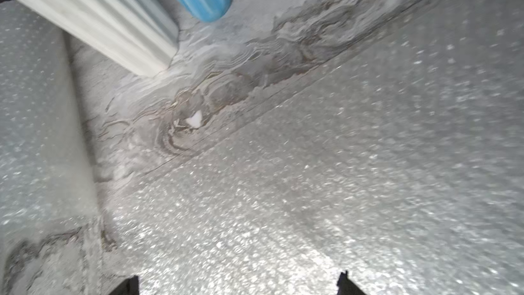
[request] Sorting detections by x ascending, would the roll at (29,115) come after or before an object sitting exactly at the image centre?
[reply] Before.
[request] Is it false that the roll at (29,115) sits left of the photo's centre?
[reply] No.
